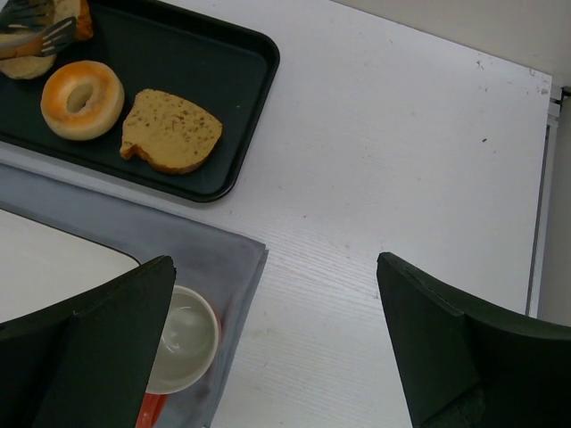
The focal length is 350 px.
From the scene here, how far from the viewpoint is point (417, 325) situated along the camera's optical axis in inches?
3.97

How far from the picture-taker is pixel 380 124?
0.456 metres

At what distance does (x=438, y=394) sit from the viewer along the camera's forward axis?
0.286ft

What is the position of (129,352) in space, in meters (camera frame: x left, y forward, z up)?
(0.049, 0.109, -0.042)

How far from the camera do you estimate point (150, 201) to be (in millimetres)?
403

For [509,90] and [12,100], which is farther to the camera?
[509,90]

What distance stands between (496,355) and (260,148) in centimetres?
39.2

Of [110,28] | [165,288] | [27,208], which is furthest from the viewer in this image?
[110,28]

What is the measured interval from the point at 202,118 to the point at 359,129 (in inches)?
7.70

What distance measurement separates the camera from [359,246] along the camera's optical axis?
1.353 ft

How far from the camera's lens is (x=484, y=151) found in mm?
461

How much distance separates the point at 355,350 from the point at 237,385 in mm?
130

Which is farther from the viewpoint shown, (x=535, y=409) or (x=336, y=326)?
(x=336, y=326)

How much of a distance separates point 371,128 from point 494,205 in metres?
0.183

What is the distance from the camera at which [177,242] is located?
0.387 metres

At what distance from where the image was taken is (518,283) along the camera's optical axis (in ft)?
1.377

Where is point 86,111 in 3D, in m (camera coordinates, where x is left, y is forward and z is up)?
(0.222, 0.386, 0.117)
